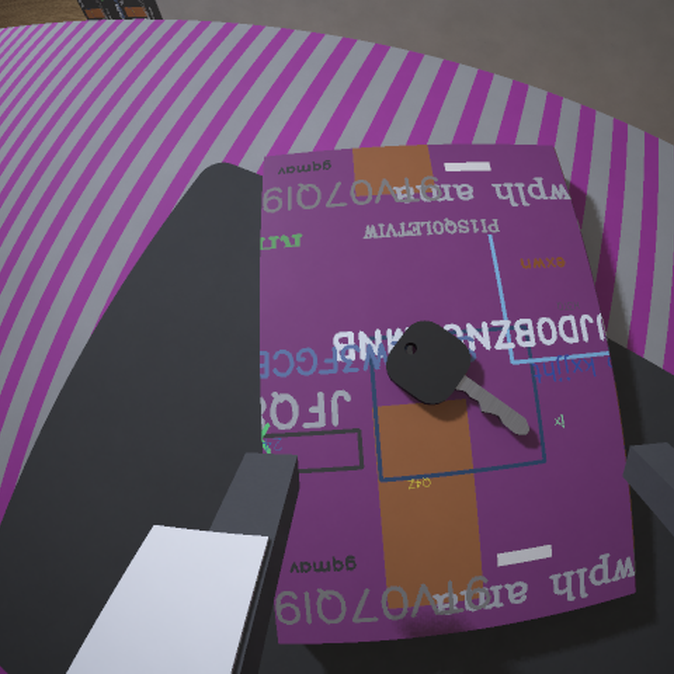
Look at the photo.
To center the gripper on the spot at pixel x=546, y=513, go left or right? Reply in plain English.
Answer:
Should be right.
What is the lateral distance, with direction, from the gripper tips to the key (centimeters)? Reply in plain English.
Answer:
Looks like 0.3cm to the left.
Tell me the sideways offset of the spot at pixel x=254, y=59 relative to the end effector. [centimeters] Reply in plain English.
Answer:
8.6cm to the left, roughly.
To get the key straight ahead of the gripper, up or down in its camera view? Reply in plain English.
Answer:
Move the hand up.
